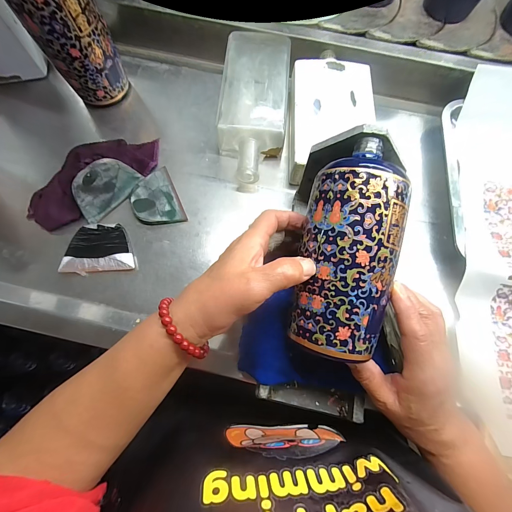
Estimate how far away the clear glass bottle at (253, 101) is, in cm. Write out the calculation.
Edges: (257, 32), (246, 191)
Physical span: about 22.1 cm
Span in the image = sqrt((257 - 246)^2 + (191 - 32)^2) = 159 px
Focal length: about 270 px
Depth = focal length * physical span / span in the image = 270 * 22.1 / 159 = 37.5 cm
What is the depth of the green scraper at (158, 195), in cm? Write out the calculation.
Edges: (157, 168), (180, 222)
Physical span: about 7.7 cm
Span in the image = sqrt((180 - 157)^2 + (222 - 168)^2) = 59 px
Depth = focal length * physical span / span in the image = 270 * 7.7 / 59 = 35.2 cm
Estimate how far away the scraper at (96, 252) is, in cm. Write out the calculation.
Edges: (58, 269), (135, 260)
Physical span: about 9.6 cm
Span in the image = sqrt((135 - 58)^2 + (269 - 260)^2) = 78 px
Depth = focal length * physical span / span in the image = 270 * 9.6 / 78 = 33.2 cm
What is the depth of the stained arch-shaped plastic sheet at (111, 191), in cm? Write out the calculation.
Edges: (83, 217), (138, 172)
Physical span: about 9.0 cm
Span in the image = sqrt((138 - 83)^2 + (217 - 172)^2) = 71 px
Depth = focal length * physical span / span in the image = 270 * 9.0 / 71 = 34.2 cm
